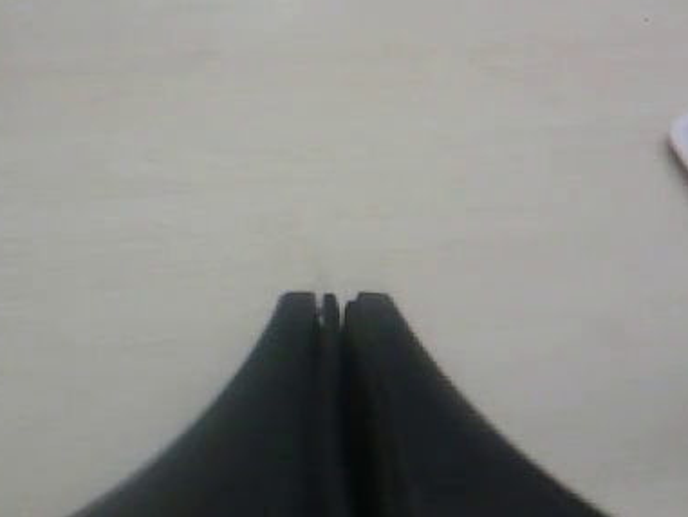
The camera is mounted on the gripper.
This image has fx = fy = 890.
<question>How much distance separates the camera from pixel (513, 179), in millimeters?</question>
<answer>450</answer>
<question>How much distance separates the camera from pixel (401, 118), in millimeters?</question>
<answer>498</answer>
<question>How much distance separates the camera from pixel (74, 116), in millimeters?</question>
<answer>504</answer>
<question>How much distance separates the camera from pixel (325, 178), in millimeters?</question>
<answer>454</answer>
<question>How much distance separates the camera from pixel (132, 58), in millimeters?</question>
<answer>555</answer>
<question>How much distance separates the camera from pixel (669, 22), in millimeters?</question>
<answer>589</answer>
